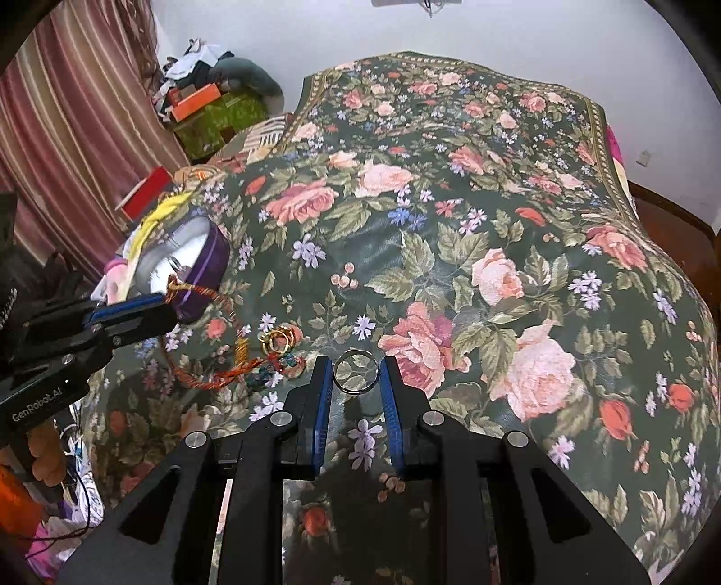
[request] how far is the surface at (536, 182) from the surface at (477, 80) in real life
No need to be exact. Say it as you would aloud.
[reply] thirteen inches
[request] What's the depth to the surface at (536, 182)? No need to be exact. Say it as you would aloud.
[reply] thirteen inches
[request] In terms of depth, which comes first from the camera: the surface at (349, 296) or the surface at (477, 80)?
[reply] the surface at (349, 296)
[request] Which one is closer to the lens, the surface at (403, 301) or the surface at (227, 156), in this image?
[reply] the surface at (403, 301)
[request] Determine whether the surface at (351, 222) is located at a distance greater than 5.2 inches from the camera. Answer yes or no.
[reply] yes
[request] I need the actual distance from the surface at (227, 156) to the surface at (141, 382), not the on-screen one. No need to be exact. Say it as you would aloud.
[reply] forty-one inches
